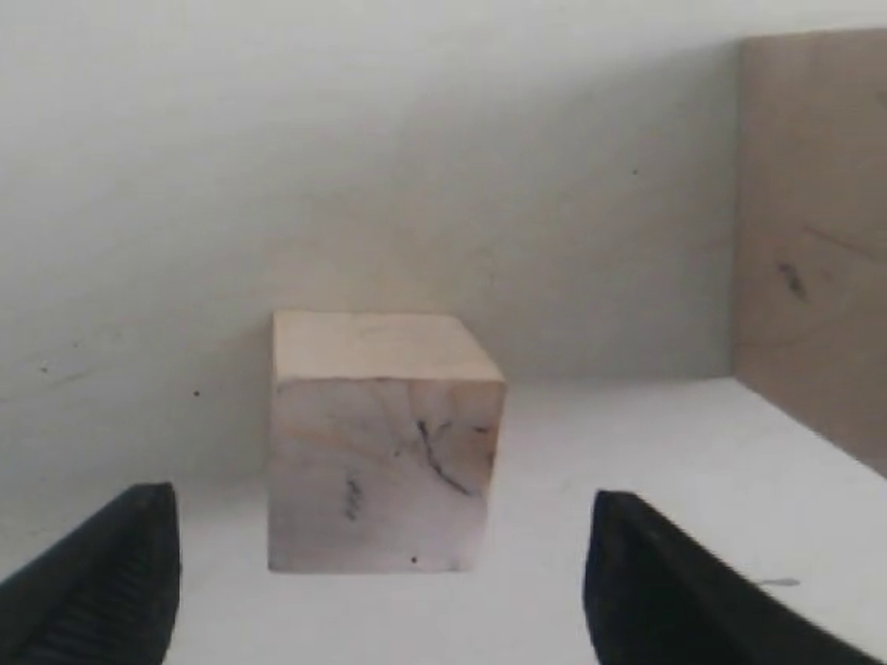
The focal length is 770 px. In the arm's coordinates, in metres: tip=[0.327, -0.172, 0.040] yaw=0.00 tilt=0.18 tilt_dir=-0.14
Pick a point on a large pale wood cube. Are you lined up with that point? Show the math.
Large pale wood cube: pixel (384, 414)
Going straight down, the gripper lands at: (375, 482)
Gap right in the picture ≈ 0.002 m
Gap up in the picture ≈ 0.013 m
Picture right, in the arm's axes = (cos(yaw), sin(yaw)) = (cos(0.00), sin(0.00)) = (1.000, 0.000)
Picture up, in the arm's axes = (-sin(yaw), cos(yaw)) = (0.000, 1.000)
Move = gap right × picture right + gap up × picture up = 0.002 × (1.000, 0.000) + 0.013 × (0.000, 1.000) = (0.002, 0.013) m
New position = tip + move = (0.327, -0.172) + (0.002, 0.013) = (0.329, -0.159) m
Length of the move = √(0.002² + 0.013²) = 0.013 m
Lined up (within 0.02 m)? 0.013 < 0.02, so yes
